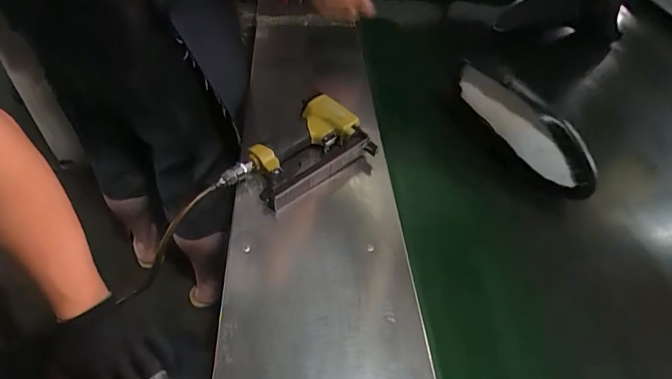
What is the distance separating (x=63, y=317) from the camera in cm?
42.4

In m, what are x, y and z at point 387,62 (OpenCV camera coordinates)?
(0.138, -0.344, 1.147)

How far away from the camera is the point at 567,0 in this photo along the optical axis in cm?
100.7

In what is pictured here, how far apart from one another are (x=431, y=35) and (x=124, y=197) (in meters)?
0.921

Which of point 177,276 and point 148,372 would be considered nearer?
point 148,372

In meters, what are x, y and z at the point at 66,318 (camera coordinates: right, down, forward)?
(-0.292, 0.139, 0.426)

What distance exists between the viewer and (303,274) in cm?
49.1

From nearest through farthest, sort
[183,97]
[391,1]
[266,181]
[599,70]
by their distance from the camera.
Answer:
[266,181], [183,97], [599,70], [391,1]

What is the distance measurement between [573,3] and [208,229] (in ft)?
3.229

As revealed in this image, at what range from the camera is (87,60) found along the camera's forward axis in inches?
26.81

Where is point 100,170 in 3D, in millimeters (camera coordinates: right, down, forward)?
(-568, -47, 962)

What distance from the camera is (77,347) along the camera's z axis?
41.7 centimetres

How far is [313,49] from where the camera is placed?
98.0 cm

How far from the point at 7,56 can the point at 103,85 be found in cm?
66.6

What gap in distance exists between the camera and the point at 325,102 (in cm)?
65.5

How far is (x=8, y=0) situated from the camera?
2.175 ft

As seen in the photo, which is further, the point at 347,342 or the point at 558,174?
the point at 558,174

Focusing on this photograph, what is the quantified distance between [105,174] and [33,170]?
0.652 m

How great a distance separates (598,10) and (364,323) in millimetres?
981

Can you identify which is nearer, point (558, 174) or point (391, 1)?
point (558, 174)

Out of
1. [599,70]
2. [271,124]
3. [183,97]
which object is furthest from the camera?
[599,70]

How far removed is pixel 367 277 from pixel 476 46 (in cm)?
89.2

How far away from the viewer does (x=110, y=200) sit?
0.995 m
